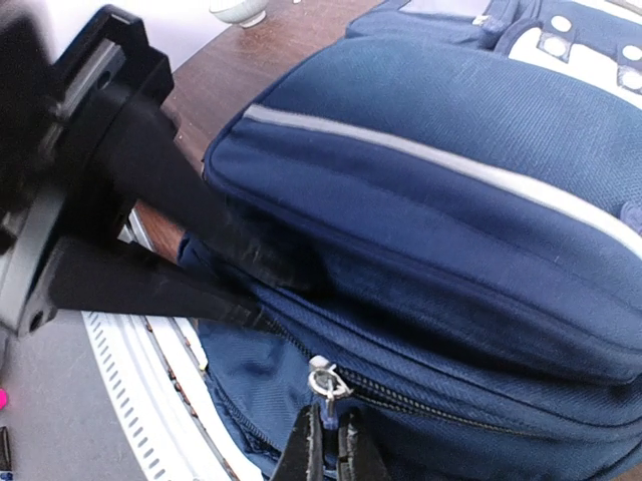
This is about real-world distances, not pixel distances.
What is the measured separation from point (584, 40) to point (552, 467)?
10.31 inches

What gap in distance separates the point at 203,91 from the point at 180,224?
436 mm

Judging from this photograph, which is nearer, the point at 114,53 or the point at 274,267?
the point at 114,53

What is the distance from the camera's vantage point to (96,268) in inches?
2.80

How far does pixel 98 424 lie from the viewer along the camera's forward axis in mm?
256

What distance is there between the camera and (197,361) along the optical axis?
0.258 metres

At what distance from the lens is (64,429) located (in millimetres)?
266

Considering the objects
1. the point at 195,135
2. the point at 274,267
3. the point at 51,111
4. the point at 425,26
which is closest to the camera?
the point at 51,111

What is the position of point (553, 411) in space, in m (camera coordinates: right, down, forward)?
(0.060, 0.045, 0.067)

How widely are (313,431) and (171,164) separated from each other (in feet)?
0.249

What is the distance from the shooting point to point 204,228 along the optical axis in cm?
8.6

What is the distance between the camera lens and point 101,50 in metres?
0.068

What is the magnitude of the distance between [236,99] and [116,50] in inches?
14.03

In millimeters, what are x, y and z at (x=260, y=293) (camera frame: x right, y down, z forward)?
(-21, 18, 109)

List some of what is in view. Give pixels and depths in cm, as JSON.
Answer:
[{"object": "metal slider", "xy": [322, 382], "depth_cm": 7.8}]

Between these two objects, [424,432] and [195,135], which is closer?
[424,432]

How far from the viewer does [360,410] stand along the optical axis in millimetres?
86

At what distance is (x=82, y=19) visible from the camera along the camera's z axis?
0.396 m
